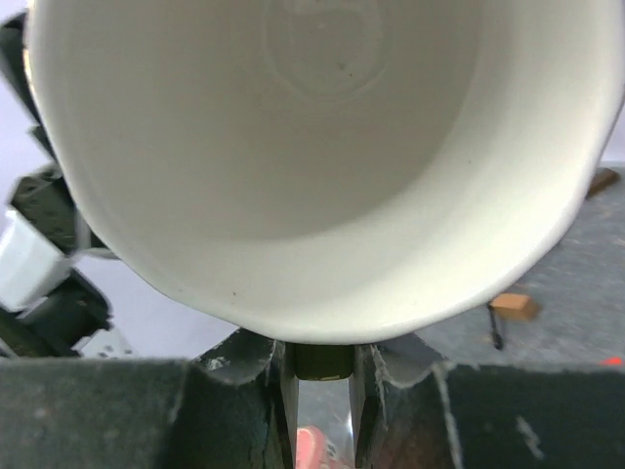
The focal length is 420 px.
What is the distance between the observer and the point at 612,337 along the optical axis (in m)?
0.443

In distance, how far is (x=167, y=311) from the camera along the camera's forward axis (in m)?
0.818

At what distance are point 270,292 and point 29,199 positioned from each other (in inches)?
11.17

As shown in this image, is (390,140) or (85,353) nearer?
(390,140)

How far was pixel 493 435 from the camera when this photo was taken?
30 mm

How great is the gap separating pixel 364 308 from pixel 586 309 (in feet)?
1.727

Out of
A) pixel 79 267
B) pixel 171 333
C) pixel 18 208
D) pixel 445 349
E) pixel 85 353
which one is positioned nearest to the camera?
pixel 18 208

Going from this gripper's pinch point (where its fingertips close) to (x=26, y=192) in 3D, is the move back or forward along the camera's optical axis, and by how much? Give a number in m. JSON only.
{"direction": "forward", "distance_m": 0.150}

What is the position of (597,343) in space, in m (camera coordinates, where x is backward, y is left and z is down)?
(-0.450, -0.315, 0.120)

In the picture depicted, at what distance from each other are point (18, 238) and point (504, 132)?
0.389 m

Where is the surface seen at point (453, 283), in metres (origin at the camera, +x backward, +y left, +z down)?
(-0.085, -0.029, 0.010)

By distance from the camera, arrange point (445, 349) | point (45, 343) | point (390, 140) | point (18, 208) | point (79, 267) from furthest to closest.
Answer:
point (79, 267), point (445, 349), point (45, 343), point (18, 208), point (390, 140)

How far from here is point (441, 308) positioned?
0.271ft

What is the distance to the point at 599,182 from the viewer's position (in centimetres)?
65.3

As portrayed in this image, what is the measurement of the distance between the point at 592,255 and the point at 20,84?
25.25 inches

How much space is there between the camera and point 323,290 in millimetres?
90

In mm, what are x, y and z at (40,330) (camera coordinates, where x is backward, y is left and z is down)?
(-459, 289, 103)

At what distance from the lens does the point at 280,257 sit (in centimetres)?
9.7

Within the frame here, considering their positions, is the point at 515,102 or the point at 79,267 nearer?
the point at 515,102

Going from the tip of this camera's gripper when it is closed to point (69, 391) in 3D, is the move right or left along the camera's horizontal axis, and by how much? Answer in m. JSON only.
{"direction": "left", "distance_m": 0.024}

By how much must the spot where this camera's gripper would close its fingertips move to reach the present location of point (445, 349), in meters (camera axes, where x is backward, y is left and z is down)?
(-0.458, -0.190, 0.150)

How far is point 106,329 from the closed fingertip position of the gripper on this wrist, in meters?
0.443

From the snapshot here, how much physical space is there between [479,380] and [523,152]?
0.071 metres

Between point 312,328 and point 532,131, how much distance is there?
0.203 ft

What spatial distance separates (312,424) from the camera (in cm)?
67.7

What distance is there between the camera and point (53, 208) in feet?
0.975

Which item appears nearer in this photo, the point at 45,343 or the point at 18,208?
the point at 18,208
